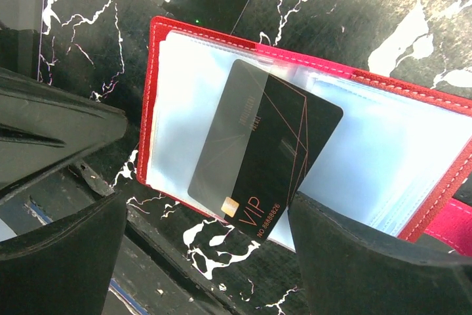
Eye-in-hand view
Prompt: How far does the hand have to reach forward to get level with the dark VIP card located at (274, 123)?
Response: 1.7 cm

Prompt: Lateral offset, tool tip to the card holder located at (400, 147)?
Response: right 8.2 cm

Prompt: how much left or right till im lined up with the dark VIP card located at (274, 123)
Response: right 3.2 cm

